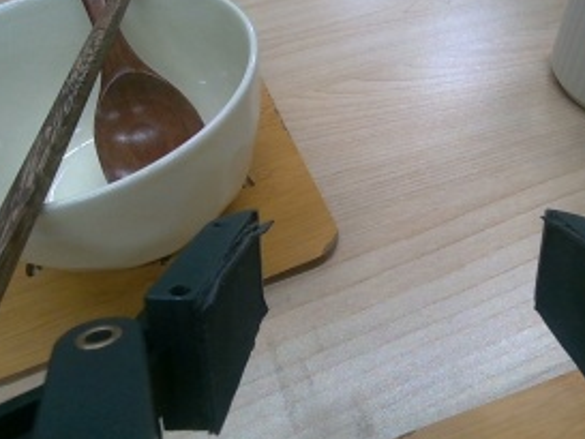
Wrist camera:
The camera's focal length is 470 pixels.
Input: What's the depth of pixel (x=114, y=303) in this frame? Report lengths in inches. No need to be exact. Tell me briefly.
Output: Maybe 7 in.
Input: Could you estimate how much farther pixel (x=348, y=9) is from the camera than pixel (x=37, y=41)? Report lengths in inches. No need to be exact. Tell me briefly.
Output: by 4 in
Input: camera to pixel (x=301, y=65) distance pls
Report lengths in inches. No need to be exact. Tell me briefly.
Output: About 10 in.
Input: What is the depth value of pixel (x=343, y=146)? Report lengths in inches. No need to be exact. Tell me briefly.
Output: 9 in from the camera.
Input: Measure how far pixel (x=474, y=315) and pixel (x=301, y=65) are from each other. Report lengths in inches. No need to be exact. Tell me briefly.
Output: It's about 7 in.
